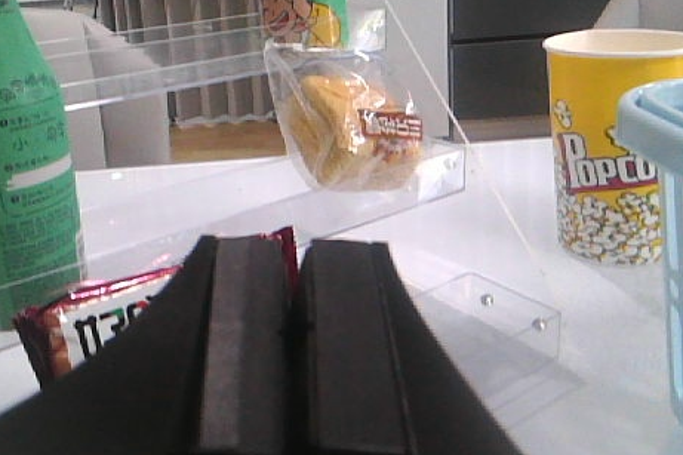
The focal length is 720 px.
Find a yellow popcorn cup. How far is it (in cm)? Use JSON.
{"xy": [608, 188], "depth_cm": 57.7}
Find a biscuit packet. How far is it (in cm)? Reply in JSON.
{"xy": [350, 125], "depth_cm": 45.7}
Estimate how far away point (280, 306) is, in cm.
10.0
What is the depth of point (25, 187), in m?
0.35
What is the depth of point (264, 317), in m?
0.10
